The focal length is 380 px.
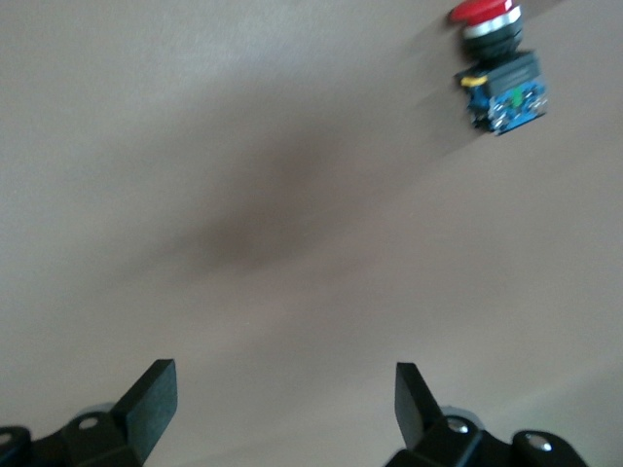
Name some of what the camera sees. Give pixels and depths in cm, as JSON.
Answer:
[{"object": "red-capped button", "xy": [496, 73], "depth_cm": 21.8}]

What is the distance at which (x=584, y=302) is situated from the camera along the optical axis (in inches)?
12.99

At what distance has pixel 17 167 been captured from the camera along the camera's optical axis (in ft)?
0.75

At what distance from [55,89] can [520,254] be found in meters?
0.34

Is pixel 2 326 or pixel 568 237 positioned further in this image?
pixel 568 237

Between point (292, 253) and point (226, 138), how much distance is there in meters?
0.09

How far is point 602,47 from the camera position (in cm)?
24.7

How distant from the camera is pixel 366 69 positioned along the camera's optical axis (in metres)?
0.23

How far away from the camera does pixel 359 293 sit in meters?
0.30

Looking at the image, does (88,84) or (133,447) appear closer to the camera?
(133,447)

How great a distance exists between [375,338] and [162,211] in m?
0.20

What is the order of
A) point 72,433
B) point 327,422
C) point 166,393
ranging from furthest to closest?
point 327,422 → point 166,393 → point 72,433

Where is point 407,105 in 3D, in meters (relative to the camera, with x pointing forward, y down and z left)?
(0.246, -0.085, -0.061)

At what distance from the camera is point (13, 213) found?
0.787 ft

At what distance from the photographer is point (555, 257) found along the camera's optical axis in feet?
1.01

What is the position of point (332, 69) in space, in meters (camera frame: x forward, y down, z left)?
(0.231, -0.102, -0.011)

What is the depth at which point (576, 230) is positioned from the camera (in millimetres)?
300

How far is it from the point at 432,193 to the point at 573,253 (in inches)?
5.58
